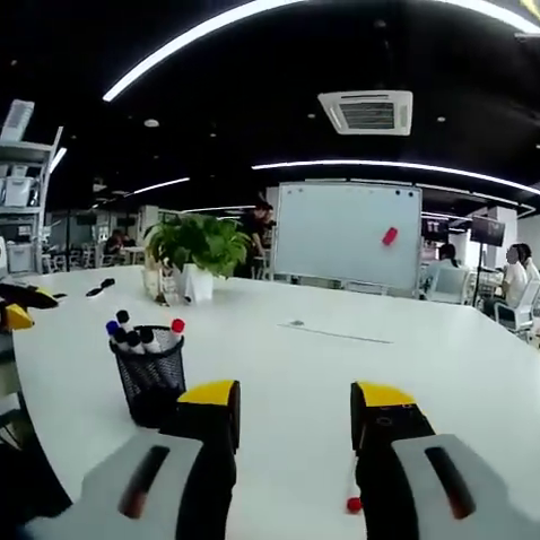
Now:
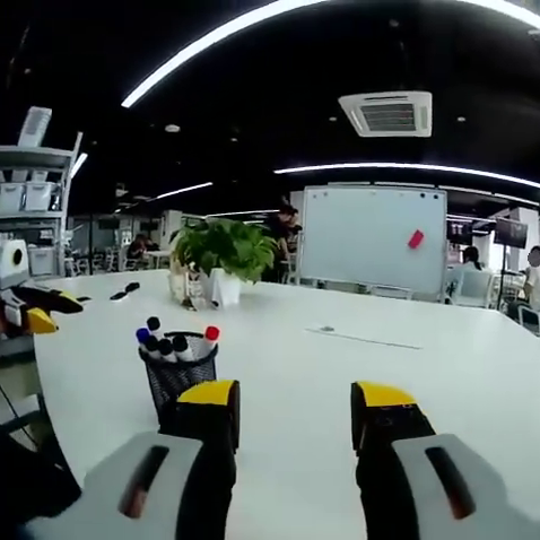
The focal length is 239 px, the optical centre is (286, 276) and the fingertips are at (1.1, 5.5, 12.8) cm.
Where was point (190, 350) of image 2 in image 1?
[156, 342]
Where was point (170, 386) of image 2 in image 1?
[139, 378]
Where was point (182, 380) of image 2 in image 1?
[150, 371]
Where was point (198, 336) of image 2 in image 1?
[165, 329]
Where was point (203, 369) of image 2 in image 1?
[170, 361]
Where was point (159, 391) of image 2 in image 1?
[131, 385]
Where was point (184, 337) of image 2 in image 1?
[152, 329]
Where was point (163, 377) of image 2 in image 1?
[132, 369]
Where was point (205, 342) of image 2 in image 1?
[171, 335]
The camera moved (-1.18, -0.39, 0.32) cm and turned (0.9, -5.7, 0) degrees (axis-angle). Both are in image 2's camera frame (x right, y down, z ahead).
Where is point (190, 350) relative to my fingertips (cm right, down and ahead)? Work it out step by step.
Same point in image 1: (156, 342)
Lens distortion: too large to triangulate
Estimated depth ~ 19.7 cm
Right of the camera ~ -8.7 cm
Down from the camera ~ 6.8 cm
From the fingertips = (right, down, depth) - fingertips = (-8.7, 6.8, 19.7) - (1.1, 5.5, 12.8) = (-9.8, 1.3, 6.9) cm
Between the fingers? no
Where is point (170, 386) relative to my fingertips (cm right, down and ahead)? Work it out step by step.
Same point in image 1: (139, 378)
Lens distortion: too large to triangulate
Estimated depth ~ 19.4 cm
Right of the camera ~ -11.3 cm
Down from the camera ~ 10.8 cm
From the fingertips = (right, down, depth) - fingertips = (-11.3, 10.8, 19.4) - (1.1, 5.5, 12.8) = (-12.4, 5.3, 6.6) cm
Between the fingers? no
